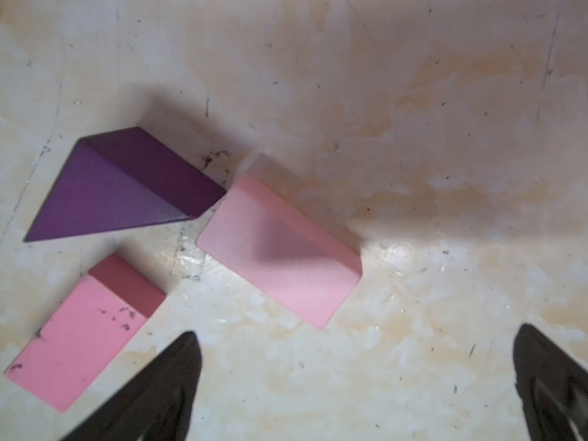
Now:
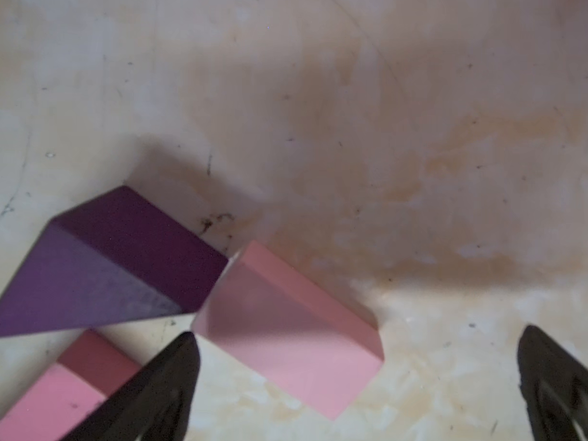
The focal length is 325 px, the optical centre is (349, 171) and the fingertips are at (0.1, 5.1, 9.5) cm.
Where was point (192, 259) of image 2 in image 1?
[195, 186]
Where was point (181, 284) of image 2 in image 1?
[187, 199]
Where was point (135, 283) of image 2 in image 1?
[148, 195]
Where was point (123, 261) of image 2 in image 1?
[138, 177]
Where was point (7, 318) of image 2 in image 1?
[48, 223]
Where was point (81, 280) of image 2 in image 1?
[104, 192]
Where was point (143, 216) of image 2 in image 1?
[154, 150]
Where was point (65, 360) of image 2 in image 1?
[94, 273]
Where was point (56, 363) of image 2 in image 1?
[87, 274]
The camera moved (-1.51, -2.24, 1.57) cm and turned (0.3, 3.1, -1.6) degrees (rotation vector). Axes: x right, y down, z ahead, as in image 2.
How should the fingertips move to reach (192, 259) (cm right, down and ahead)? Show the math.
Same point in image 1: (195, 186)
Lens distortion: small
Without the rotation = (195, 186) rotated by (-0.3, -3.1, 1.6) degrees = (172, 183)
Parallax in y = 183 - 259 = -76 px
Pixels from centre = 183 - 171 = 12 px
Depth = (focal length · move down - pixels from centre · move ahead) / parallax = (325 · (-2.24) - 12 · 1.57) / (-76) = (-728 - 18.84) / (-76) = -746.84 / (-76) = 9.8 cm
Right of the camera ≈ -4.8 cm
Down from the camera ≈ 2.5 cm
Offset = (right, down, depth) - fingertips = (-4.8, 2.5, 9.8) - (0.1, 5.1, 9.5) = (-4.9, -2.6, 0.3) cm
Between the fingers? no
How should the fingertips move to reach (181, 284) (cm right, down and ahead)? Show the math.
Same point in image 1: (187, 199)
Lens distortion: small
Without the rotation = (187, 199) rotated by (-0.3, -3.1, 1.6) degrees = (164, 197)
Parallax in y = 197 - 284 = -87 px
Pixels from centre = 197 - 171 = 26 px
Depth = (focal length · move down - pixels from centre · move ahead) / parallax = (325 · (-2.24) - 26 · 1.57) / (-87) = (-728 - 40.82) / (-87) = -768.82 / (-87) = 8.8 cm
Right of the camera ≈ -4.6 cm
Down from the camera ≈ 2.9 cm
Offset = (right, down, depth) - fingertips = (-4.6, 2.9, 8.8) - (0.1, 5.1, 9.5) = (-4.7, -2.2, -0.7) cm
Between the fingers? no
